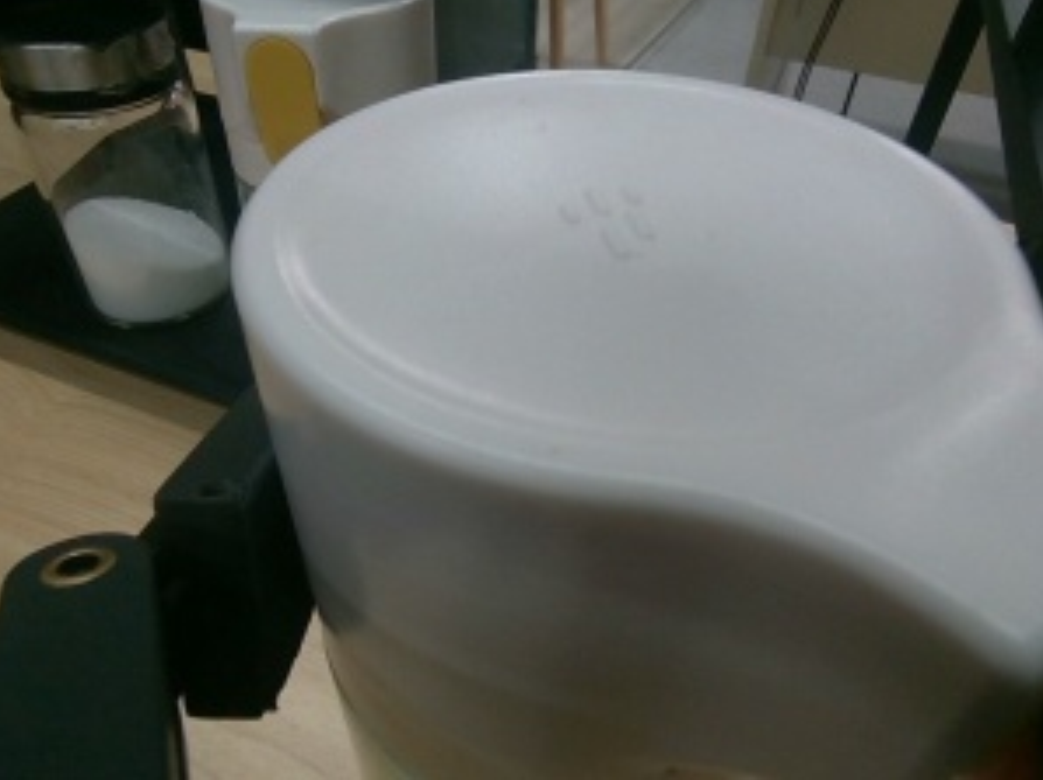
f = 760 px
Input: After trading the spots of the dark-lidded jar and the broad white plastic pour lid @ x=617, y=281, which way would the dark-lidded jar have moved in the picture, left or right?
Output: right
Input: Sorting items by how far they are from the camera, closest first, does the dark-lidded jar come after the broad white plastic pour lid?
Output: yes
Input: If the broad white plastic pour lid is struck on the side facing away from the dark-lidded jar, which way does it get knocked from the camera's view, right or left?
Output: left
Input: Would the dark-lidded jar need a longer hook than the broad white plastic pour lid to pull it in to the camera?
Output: yes
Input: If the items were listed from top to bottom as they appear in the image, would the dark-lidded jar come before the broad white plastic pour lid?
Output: yes
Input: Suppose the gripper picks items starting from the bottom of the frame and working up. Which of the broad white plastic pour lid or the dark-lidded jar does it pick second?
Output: the dark-lidded jar
